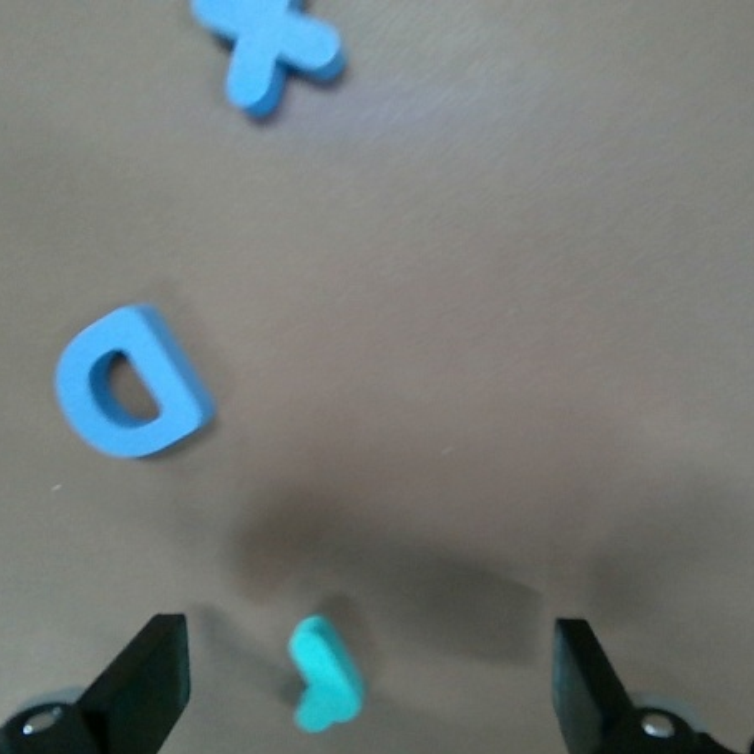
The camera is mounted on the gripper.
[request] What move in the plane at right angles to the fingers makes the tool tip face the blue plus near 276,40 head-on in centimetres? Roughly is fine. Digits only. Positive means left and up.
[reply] [2, 13]
